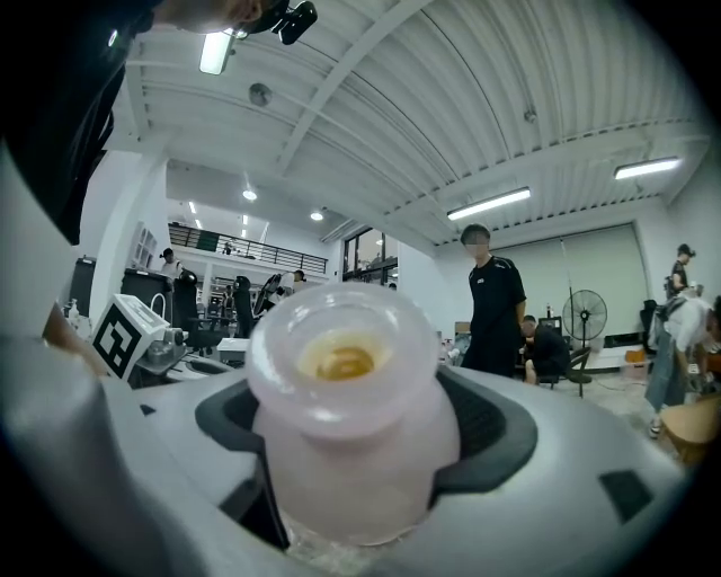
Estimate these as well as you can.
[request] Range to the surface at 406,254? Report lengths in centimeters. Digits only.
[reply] 492.8
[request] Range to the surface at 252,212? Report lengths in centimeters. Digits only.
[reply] 654.6
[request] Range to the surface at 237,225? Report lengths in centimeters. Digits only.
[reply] 638.8
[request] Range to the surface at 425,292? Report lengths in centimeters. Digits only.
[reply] 425.2
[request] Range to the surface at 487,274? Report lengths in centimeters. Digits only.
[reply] 103.6
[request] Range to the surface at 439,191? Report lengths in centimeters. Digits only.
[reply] 213.2
